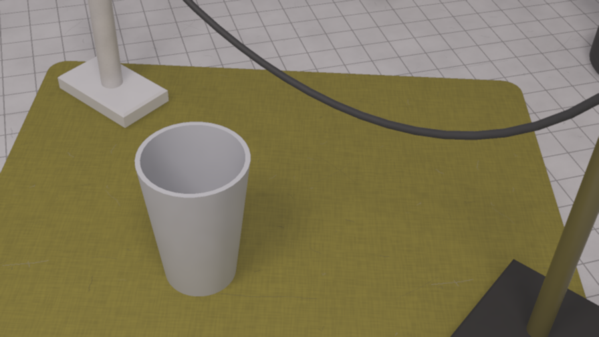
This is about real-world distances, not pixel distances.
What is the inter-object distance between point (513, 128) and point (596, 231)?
0.207m

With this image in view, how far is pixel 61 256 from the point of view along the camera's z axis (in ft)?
1.810

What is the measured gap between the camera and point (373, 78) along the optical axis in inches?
28.58

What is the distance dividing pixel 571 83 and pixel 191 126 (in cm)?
40.1

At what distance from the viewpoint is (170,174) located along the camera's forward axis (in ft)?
1.695

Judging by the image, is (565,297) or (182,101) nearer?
(565,297)

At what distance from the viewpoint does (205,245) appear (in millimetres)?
489

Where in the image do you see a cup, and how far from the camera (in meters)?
(198, 218), 0.469 meters

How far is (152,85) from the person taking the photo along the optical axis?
68.0 centimetres

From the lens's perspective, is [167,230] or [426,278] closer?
[167,230]

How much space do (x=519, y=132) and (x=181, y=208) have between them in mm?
197

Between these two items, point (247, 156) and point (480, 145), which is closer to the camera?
point (247, 156)

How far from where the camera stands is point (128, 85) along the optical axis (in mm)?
679

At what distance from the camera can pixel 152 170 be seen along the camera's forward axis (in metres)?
0.499

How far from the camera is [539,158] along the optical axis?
0.650 meters

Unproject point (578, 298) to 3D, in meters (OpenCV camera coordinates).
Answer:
(0.185, 0.086, 0.521)

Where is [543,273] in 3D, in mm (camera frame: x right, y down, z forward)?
(173, 74, 557)

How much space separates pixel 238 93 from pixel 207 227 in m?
0.247
